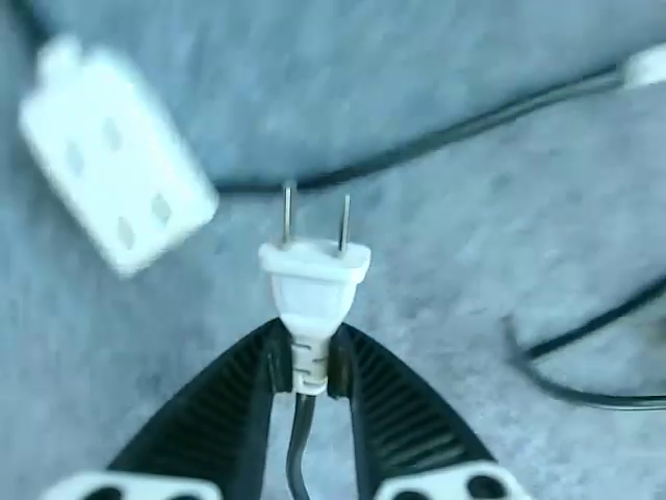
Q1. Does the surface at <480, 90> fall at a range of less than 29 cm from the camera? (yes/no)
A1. Yes.

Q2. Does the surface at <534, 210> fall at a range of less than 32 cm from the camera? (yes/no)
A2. Yes.

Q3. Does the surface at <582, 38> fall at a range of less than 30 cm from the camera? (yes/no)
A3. Yes.

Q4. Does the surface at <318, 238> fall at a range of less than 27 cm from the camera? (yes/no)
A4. Yes.

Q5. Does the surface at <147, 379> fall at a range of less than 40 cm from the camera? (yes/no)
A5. Yes.

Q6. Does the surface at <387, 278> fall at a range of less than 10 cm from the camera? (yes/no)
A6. No.

